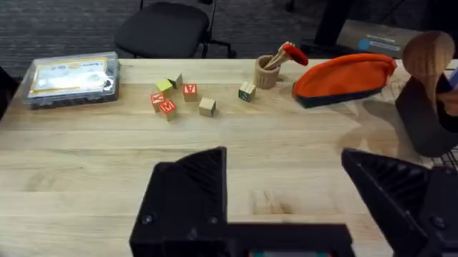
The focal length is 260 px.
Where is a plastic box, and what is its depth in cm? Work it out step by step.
Location: (72, 74)
Endpoints: (26, 84), (119, 76)
Span in pixels = sqrt((119 - 26)^2 + (84 - 76)^2) = 93 px
Actual span ≈ 22.3 cm
Distance = focal length * actual span / span in pixels = 260 * 22.3 / 93 = 62.3 cm
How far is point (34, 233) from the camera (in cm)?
46.1
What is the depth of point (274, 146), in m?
0.556
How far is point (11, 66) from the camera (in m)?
1.959
